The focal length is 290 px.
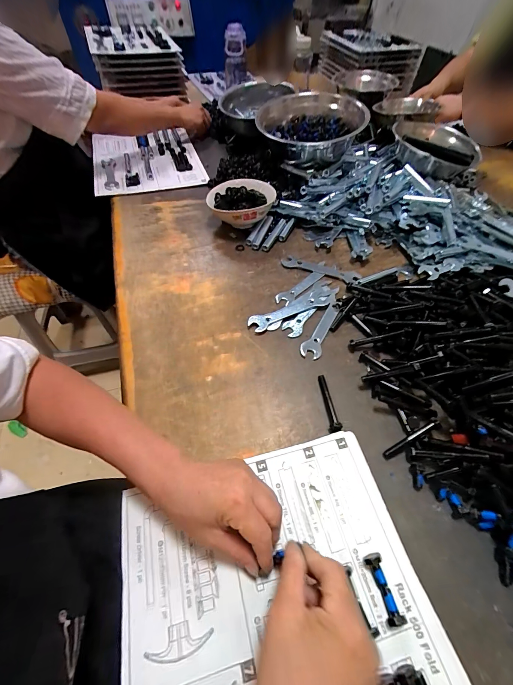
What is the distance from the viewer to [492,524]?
0.323 m

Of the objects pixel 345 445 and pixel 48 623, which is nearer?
pixel 48 623

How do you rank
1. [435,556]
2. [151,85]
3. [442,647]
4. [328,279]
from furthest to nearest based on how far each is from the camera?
[151,85] > [328,279] > [435,556] > [442,647]

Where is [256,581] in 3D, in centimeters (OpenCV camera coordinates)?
(0.0, 23.1, 28.5)

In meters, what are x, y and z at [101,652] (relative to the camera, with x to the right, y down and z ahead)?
(-0.136, 0.270, 0.256)

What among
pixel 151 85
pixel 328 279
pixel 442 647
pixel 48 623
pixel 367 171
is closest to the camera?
pixel 48 623

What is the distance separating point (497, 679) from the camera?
0.261 metres

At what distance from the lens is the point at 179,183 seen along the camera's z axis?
0.759 meters

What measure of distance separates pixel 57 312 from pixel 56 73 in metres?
1.079

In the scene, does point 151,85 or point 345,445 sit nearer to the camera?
point 345,445

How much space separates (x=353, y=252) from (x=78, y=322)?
135.7 centimetres

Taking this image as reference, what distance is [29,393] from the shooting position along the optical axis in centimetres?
29.3

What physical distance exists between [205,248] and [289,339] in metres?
0.271

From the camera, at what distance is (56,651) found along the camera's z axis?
0.629 feet

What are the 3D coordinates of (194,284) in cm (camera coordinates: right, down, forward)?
(-11.4, -10.7, 54.3)

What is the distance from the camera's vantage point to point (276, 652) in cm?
20.2

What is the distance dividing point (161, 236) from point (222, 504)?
53.9 centimetres

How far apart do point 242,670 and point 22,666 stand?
17.3 centimetres

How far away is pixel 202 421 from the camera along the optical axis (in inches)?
15.45

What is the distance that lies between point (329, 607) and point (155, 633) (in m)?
0.166

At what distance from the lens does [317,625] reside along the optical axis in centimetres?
20.6

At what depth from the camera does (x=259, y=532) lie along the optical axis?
0.260 m

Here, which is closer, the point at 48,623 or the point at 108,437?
the point at 48,623
